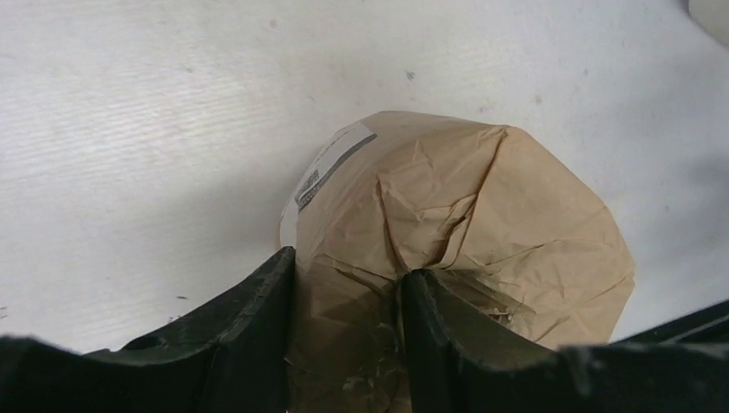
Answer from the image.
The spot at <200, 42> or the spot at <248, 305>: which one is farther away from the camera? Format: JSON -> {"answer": "spot at <200, 42>"}
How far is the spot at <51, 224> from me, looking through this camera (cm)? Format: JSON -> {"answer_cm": 22.7}
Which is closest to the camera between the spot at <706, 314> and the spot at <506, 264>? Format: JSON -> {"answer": "spot at <506, 264>"}
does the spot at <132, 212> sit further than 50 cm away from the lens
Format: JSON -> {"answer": false}
